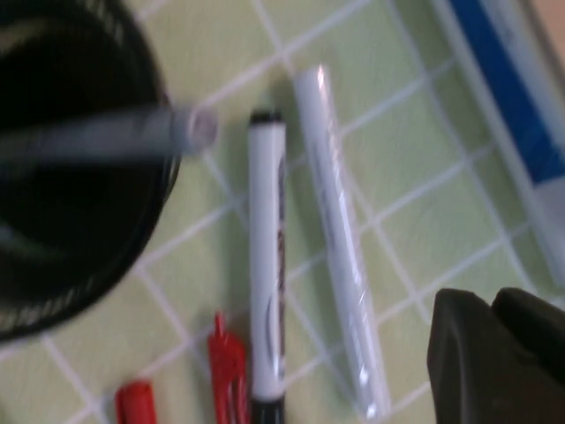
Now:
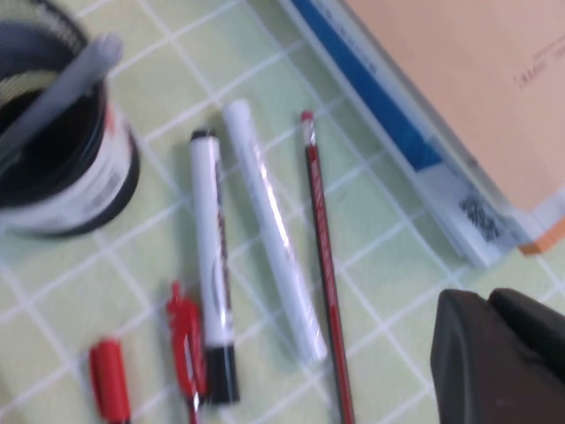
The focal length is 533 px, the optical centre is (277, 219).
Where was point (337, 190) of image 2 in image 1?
[427, 194]
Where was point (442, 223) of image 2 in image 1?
[549, 246]
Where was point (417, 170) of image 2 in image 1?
[535, 185]
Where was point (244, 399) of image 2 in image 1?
out of view
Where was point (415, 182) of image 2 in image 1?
[527, 196]
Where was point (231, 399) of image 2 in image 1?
out of view
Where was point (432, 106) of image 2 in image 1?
out of view
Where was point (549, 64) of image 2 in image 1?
out of view
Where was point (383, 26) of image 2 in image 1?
out of view
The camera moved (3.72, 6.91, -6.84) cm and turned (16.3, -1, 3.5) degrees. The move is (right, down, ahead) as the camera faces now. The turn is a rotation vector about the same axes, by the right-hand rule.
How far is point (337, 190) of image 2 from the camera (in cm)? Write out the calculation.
In image 1: (427, 194)
Lens distortion: small
With the camera's turn undone = (427, 194) rotated by (-16.3, 1, -3.5) degrees = (444, 338)
Disparity in y = 338 - 190 = 148 px
Pixels from centre = 338 - 219 = 119 px
Depth = (focal length * move down - pixels from centre * move ahead) / disparity = (533 * 6.91 - 119 * (-6.84)) / 148 = (3683.03 - (-813.96)) / 148 = 4496.99 / 148 = 30.4 cm
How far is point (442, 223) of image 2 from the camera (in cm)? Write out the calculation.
In image 1: (549, 246)
Lens distortion: small
With the camera's turn undone = (549, 246) rotated by (-16.3, 1, -3.5) degrees = (582, 387)
Disparity in y = 387 - 223 = 164 px
Pixels from centre = 387 - 219 = 168 px
Depth = (focal length * move down - pixels from centre * move ahead) / disparity = (533 * 6.91 - 168 * (-6.84)) / 164 = (3683.03 - (-1149.12)) / 164 = 4832.15 / 164 = 29.5 cm
